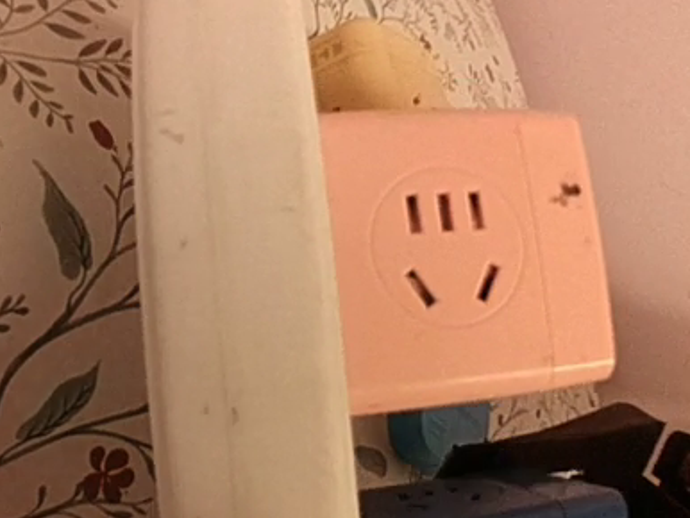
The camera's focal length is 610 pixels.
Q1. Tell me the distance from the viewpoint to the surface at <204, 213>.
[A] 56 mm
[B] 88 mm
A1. B

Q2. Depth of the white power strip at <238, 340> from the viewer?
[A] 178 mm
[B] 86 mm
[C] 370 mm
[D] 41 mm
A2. B

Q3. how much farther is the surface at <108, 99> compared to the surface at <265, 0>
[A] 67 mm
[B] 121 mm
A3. A

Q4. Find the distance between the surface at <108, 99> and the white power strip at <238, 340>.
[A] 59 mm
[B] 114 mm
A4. B

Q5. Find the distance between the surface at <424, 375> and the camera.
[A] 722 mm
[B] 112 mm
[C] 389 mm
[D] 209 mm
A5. B

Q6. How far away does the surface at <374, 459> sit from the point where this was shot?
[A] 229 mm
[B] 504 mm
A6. A

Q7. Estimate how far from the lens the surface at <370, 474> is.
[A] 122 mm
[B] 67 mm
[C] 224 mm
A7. C

